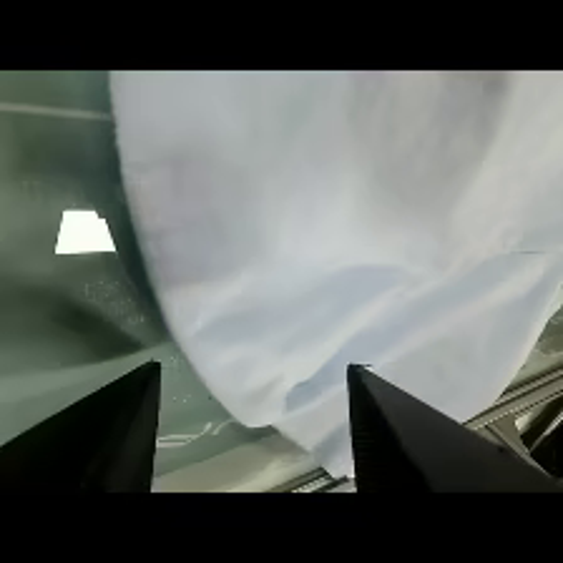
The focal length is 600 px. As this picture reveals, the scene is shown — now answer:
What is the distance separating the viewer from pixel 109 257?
5.67 inches

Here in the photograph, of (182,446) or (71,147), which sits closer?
(71,147)

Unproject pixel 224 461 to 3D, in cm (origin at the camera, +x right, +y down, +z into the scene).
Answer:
(-1.6, 7.3, 25.6)

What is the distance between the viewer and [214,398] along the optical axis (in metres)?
0.21

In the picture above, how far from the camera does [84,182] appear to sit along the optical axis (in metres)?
0.13

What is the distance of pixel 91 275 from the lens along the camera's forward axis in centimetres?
14.4

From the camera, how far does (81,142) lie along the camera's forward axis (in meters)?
0.12

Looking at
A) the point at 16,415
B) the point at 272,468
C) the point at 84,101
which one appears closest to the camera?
the point at 84,101

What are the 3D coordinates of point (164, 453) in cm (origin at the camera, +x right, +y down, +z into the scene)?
(-3.6, 5.9, 21.9)

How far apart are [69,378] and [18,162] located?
68 millimetres

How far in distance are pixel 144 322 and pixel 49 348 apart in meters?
0.03

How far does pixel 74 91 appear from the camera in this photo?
0.372 feet

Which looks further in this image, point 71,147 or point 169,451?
point 169,451

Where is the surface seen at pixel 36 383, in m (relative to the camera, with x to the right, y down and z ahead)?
(-0.059, 0.024, 0.157)

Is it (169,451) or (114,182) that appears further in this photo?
(169,451)

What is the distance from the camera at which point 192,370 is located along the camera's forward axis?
7.68 inches

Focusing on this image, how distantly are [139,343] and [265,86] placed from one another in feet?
0.26

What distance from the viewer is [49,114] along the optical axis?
0.372ft

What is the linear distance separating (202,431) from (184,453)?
14 mm

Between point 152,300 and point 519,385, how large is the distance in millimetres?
395

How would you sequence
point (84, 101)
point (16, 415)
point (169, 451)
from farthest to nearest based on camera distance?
point (169, 451), point (16, 415), point (84, 101)

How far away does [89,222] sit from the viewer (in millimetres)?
134
